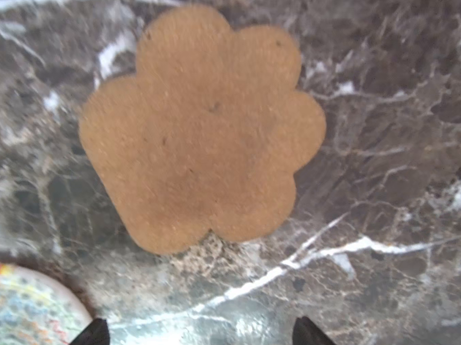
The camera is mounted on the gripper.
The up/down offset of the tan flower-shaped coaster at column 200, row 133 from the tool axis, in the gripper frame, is 0.062m up.
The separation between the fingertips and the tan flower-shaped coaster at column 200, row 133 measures 0.089m.
